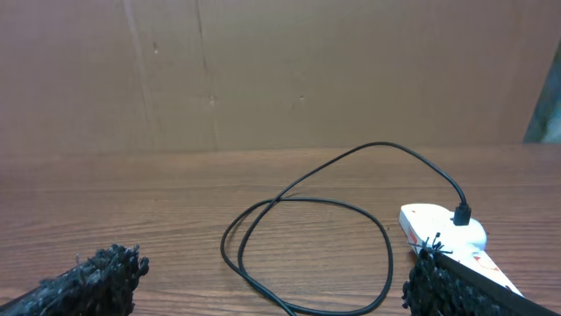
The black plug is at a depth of 28.7 centimetres.
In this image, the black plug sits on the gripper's right.
